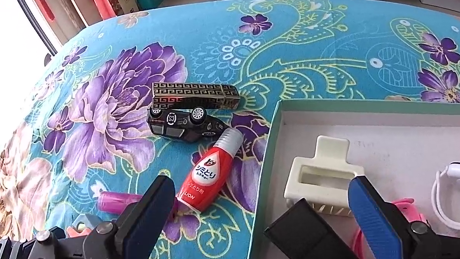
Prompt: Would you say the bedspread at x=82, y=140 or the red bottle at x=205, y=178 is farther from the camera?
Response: The bedspread

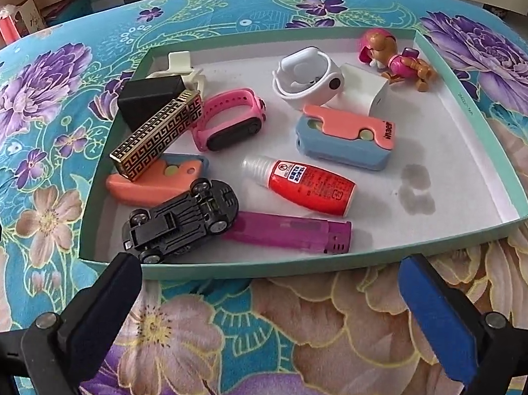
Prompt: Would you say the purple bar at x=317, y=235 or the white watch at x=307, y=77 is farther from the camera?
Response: The white watch

